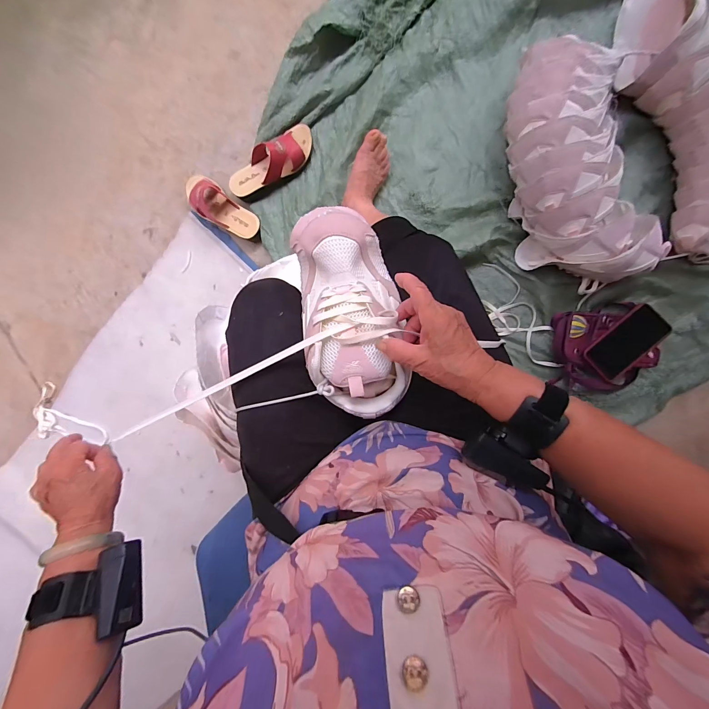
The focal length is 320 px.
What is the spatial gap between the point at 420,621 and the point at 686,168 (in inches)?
34.28

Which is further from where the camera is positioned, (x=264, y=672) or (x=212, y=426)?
(x=212, y=426)

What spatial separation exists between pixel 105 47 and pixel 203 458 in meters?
1.152

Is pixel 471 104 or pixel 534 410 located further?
pixel 471 104

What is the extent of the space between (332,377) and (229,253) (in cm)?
59.8

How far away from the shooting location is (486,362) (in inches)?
11.48

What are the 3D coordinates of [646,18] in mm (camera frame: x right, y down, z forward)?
(551, -634, 600)

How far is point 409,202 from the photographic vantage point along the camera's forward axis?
2.375 feet

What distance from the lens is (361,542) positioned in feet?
0.742

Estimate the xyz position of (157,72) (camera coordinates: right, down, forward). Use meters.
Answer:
(-0.513, -0.734, 0.828)

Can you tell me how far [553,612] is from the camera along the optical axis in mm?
163

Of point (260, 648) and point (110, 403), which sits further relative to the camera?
point (110, 403)

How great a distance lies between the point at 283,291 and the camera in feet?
1.341

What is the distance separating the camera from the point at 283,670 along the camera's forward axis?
160 millimetres

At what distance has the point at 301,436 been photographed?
0.375 m

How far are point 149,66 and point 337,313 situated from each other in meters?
1.001

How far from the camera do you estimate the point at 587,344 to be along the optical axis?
65.7 cm

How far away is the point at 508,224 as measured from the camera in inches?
27.03

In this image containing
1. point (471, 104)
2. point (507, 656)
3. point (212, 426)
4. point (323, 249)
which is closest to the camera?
point (507, 656)

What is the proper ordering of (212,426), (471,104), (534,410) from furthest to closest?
(471,104) > (212,426) > (534,410)

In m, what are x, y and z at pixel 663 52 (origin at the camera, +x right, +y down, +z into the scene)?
(0.538, -0.526, 0.554)

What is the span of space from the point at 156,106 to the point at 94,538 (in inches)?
39.21

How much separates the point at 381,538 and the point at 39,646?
1.003 ft
